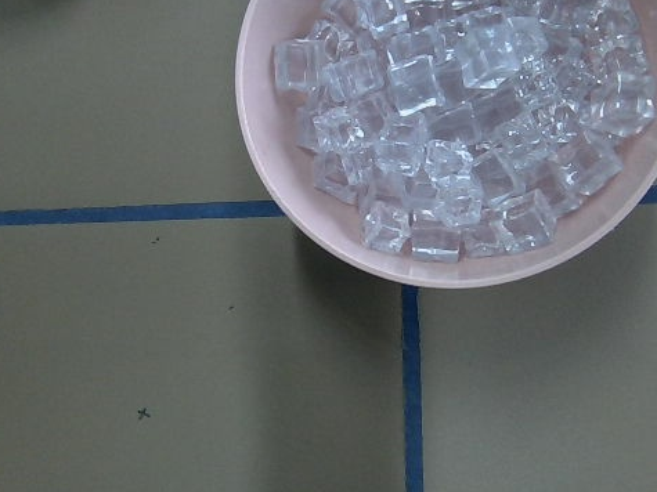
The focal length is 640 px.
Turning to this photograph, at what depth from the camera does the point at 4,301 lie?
1.404ft

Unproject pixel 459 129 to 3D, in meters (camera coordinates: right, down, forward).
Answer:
(0.065, -0.058, 0.314)

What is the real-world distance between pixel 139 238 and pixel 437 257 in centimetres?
19.8

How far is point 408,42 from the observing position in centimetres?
31.9

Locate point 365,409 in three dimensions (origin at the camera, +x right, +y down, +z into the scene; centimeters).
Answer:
(2.2, 9.5, 37.7)

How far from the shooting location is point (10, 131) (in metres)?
0.434

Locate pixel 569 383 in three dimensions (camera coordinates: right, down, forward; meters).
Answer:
(0.134, 0.077, 0.355)

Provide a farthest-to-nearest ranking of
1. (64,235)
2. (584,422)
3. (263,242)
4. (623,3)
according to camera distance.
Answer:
(64,235) > (263,242) > (584,422) > (623,3)

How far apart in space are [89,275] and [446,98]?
25.2 centimetres

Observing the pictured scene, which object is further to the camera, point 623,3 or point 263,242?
point 263,242

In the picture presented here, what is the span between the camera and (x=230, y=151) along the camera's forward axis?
40.2 centimetres

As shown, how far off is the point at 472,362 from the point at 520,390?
0.100ft

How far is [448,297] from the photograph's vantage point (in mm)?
371

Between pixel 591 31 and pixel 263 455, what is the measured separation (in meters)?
0.296

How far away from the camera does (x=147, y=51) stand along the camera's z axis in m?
0.417

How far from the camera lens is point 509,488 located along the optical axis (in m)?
0.359

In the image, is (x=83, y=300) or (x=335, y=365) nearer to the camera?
(x=335, y=365)

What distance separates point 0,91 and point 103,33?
0.081 m

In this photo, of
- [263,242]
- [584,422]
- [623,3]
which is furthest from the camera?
[263,242]

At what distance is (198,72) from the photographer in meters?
0.409

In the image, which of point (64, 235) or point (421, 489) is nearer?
point (421, 489)

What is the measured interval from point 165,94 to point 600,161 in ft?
0.877

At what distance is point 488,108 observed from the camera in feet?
1.017
